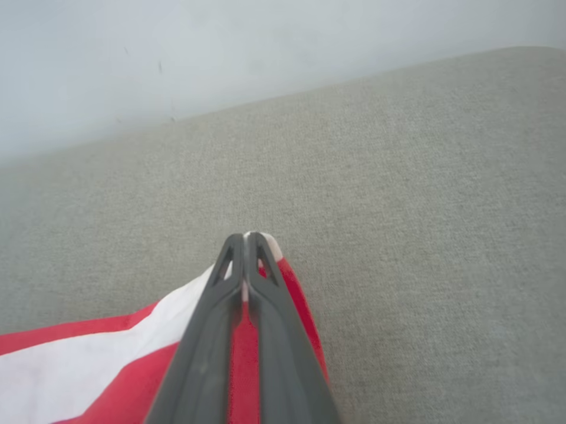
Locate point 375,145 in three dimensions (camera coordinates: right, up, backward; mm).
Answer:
(77, 55, -256)

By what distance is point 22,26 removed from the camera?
36.0 centimetres

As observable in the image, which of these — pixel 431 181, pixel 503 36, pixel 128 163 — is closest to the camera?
pixel 431 181

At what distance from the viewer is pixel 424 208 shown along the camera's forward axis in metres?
0.21

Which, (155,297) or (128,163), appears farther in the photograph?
(128,163)

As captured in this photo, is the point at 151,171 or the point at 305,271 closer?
the point at 305,271

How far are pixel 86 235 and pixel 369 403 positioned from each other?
26.6cm

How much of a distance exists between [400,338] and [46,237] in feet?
1.05

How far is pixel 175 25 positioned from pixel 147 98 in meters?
0.13

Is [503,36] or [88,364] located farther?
[503,36]

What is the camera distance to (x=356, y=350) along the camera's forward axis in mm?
165

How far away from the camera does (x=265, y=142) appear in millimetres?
284

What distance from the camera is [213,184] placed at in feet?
0.86

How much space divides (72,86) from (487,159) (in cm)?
54.4

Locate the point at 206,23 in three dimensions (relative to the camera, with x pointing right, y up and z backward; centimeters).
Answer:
(-10.0, 24.5, -38.3)

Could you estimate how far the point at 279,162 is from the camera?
0.26m

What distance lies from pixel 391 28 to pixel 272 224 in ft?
1.12

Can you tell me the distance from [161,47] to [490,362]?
483mm

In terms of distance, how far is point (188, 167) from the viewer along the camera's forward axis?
11.13 inches

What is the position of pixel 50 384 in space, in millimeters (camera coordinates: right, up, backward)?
(-163, -121, -175)

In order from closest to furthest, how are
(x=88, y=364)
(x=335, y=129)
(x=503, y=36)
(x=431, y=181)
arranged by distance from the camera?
(x=88, y=364)
(x=431, y=181)
(x=335, y=129)
(x=503, y=36)

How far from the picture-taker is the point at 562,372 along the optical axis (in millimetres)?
147

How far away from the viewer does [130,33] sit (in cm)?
38.3
